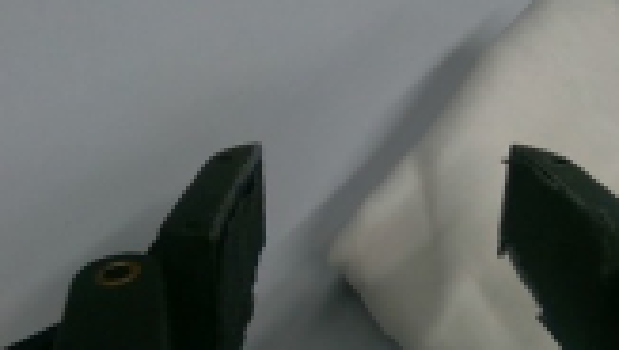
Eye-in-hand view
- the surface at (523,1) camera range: 21.5 centimeters
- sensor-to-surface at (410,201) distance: 11.9 centimeters
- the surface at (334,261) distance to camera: 12.1 centimeters
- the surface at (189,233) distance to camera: 7.1 centimeters
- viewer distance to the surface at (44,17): 17.7 centimeters
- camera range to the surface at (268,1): 19.5 centimeters
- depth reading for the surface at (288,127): 16.5 centimeters
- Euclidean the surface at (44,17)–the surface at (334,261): 13.7 centimeters
